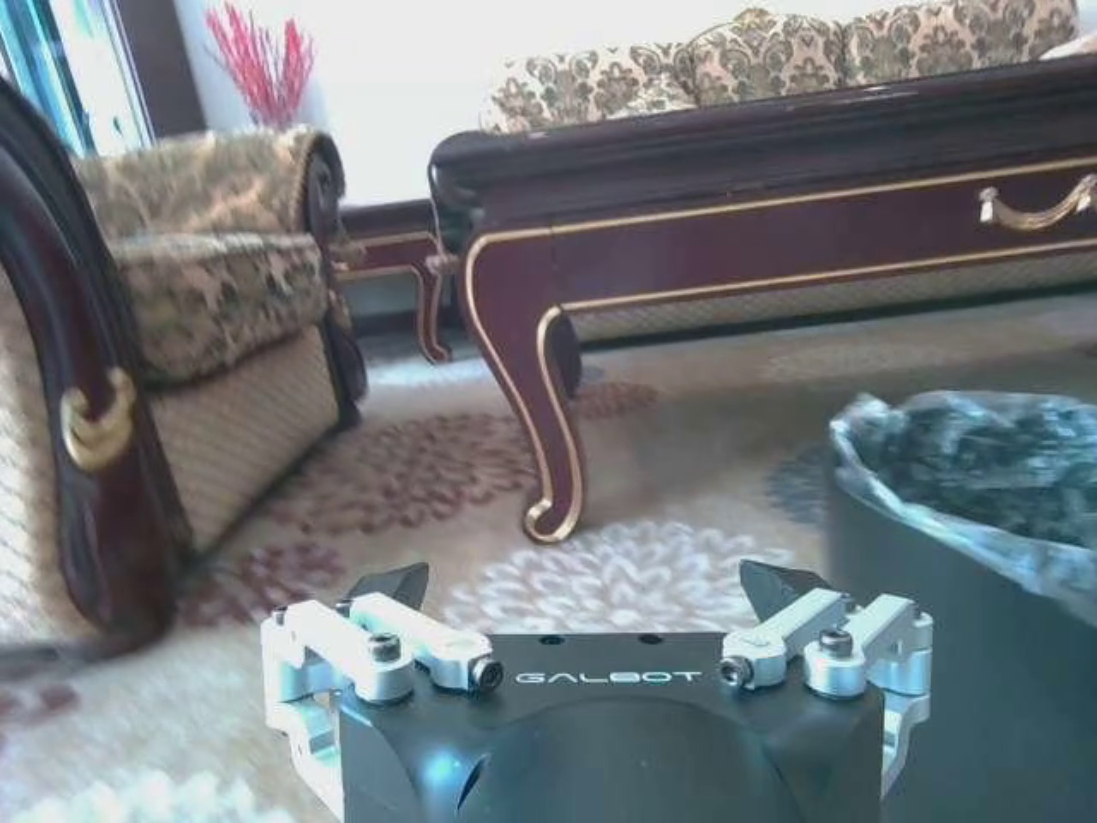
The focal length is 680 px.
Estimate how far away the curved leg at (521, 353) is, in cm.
88.6
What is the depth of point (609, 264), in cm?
80.4
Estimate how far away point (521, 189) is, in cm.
77.2
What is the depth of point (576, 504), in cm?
90.5
